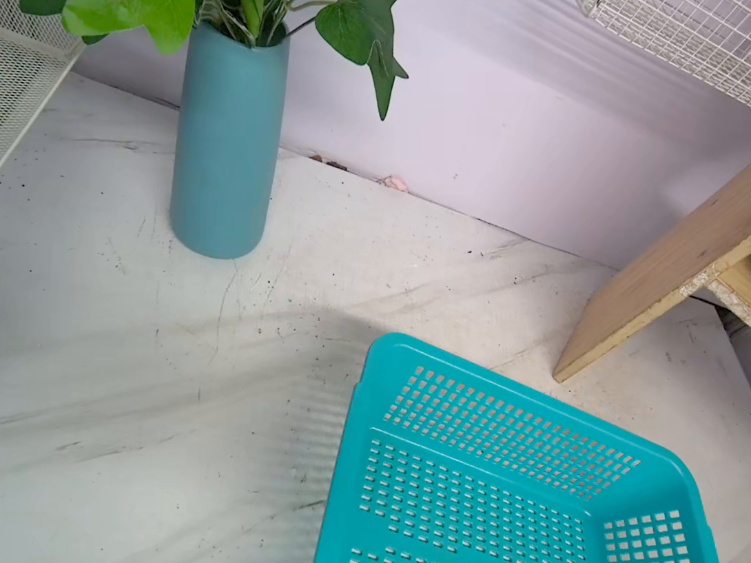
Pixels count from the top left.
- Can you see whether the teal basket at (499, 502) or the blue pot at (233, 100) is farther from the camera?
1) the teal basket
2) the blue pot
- 1) the teal basket
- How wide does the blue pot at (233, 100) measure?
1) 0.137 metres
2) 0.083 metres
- 2) 0.083 metres
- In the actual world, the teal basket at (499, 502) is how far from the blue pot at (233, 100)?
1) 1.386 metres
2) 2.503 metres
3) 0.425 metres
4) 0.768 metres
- 3) 0.425 metres
